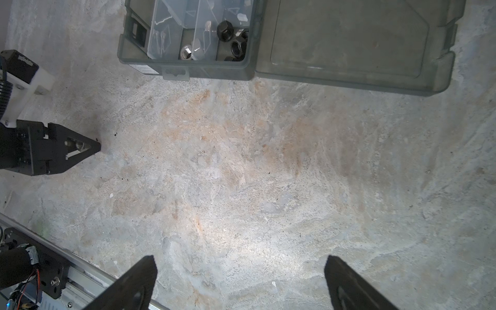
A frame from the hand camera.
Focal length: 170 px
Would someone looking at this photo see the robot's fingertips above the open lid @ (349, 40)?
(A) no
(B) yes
A
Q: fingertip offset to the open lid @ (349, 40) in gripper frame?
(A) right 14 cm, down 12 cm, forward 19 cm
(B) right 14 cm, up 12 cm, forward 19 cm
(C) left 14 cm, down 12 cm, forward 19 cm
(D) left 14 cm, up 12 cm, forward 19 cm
B
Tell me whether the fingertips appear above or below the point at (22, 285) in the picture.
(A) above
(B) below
A
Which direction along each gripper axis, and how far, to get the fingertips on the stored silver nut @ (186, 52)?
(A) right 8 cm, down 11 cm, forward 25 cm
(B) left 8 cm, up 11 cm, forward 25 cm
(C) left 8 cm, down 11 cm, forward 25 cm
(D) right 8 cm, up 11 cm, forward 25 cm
B
